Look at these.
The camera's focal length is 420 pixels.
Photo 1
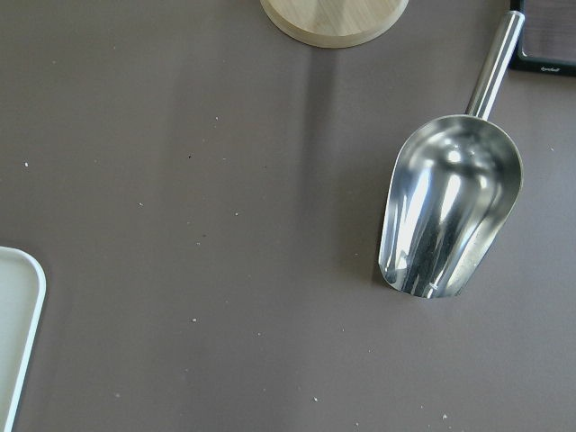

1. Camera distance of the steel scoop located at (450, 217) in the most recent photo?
33.6 centimetres
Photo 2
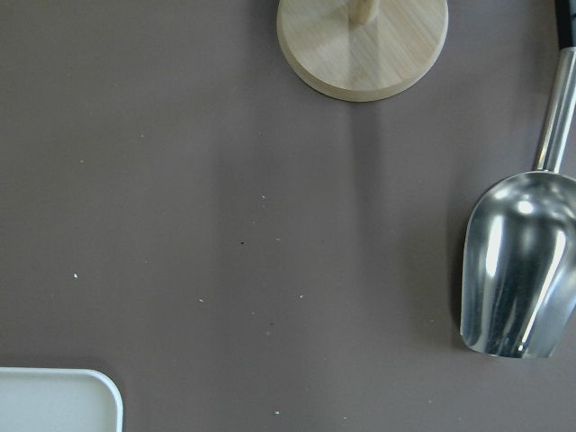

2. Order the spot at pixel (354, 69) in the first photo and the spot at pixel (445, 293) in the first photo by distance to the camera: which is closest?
The spot at pixel (445, 293) in the first photo
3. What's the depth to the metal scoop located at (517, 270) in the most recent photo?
32.2 centimetres
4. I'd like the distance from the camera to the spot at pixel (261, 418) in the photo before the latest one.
33.2 centimetres
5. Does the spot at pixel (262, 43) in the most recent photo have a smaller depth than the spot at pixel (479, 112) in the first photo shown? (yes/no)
No
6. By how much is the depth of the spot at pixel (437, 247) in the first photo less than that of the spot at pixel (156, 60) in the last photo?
5.2 centimetres
